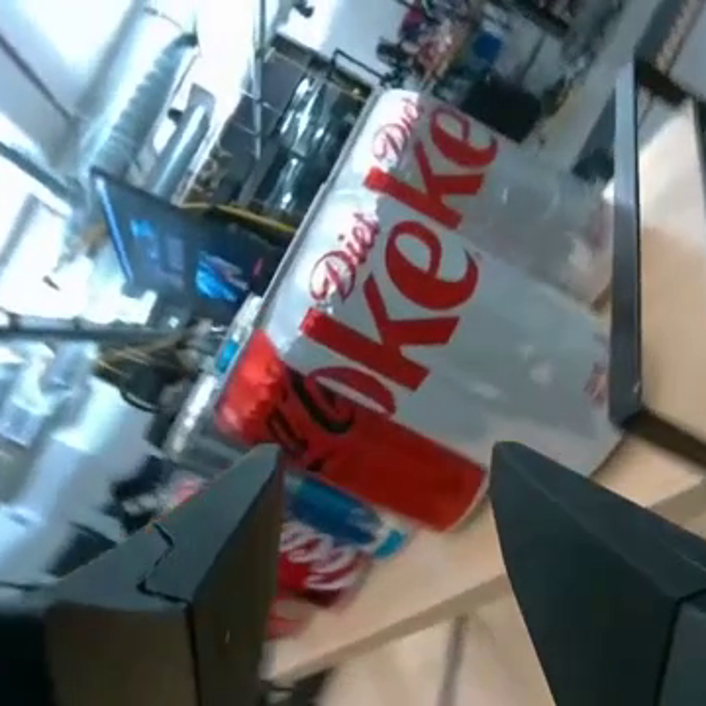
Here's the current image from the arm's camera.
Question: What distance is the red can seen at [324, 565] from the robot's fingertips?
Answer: 27.6 centimetres

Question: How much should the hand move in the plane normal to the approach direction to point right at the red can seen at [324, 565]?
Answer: 1.8 centimetres left, 18.4 centimetres down

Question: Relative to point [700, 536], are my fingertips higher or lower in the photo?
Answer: higher

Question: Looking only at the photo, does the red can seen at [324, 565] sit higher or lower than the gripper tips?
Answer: lower

